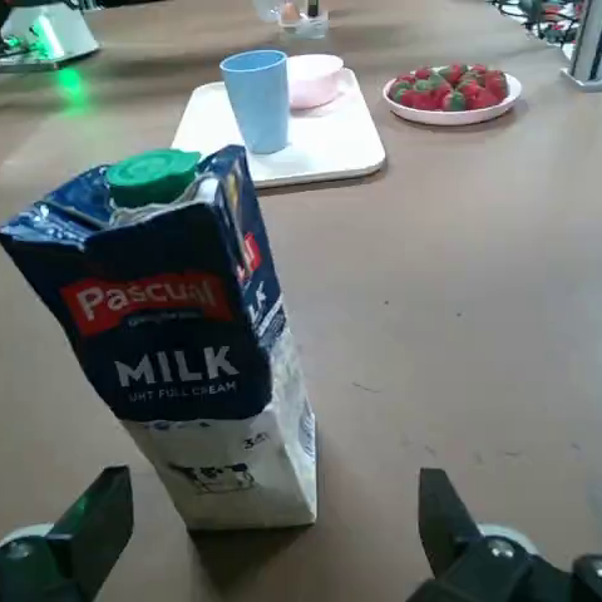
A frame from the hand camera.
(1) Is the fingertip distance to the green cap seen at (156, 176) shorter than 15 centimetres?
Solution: yes
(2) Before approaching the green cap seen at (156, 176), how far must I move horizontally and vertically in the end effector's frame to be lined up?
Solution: left 4.3 centimetres, then up 9.6 centimetres
